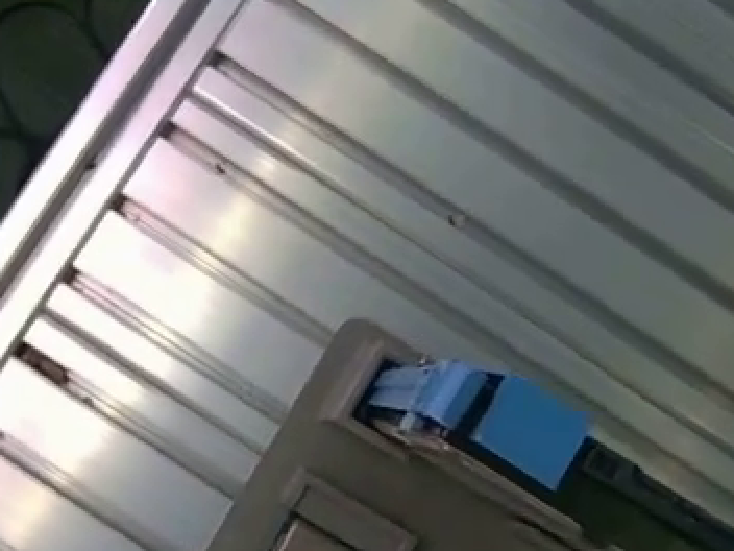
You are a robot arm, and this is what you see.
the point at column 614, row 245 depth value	399mm
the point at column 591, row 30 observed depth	412mm
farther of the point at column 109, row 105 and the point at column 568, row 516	the point at column 109, row 105
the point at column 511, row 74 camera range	403mm
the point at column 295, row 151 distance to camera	385mm
